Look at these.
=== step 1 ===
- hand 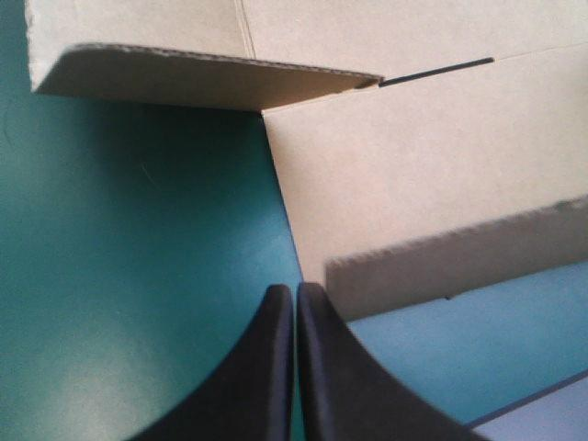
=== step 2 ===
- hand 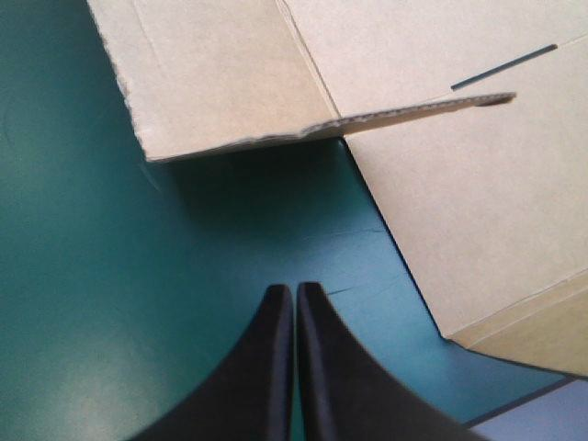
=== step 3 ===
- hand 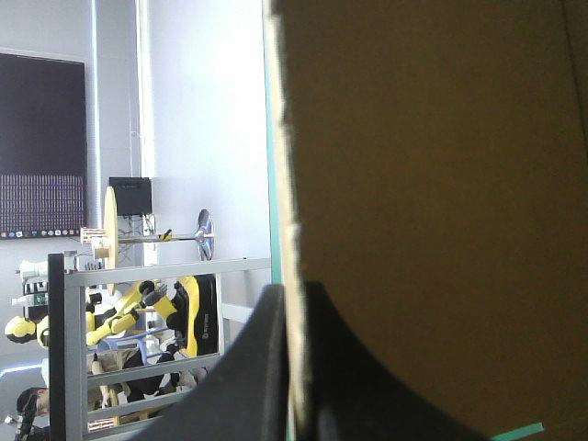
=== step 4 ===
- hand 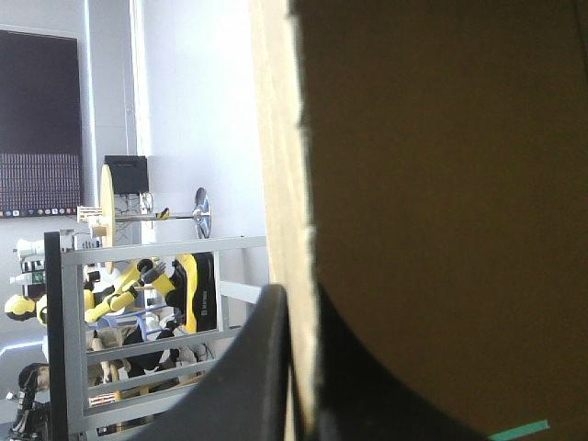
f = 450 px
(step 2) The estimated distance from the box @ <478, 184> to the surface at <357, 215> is 2 in.
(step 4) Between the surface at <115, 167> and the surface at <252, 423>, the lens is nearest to the surface at <252, 423>.
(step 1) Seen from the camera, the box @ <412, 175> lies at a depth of 8 in.
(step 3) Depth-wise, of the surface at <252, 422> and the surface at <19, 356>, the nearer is the surface at <252, 422>.
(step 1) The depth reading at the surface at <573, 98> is 9 in.
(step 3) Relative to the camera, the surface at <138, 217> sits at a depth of 158 in.
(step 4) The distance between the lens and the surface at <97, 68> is 158 in.
